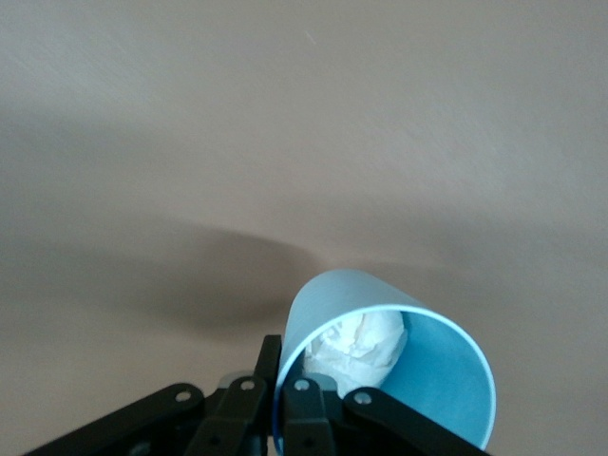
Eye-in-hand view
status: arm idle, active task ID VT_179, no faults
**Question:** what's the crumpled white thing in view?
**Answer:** Looks like crumpled paper or tissue

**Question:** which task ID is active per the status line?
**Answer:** The active task ID is VT_179.

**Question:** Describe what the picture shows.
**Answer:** A black gripper is holding a light blue cup with a crumpled white wad inside, over a plain grayish-beige surface.

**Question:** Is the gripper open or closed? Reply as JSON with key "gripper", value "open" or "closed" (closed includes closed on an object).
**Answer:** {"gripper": "closed"}

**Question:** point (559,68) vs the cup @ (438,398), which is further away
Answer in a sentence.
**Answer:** It would be point (559,68).

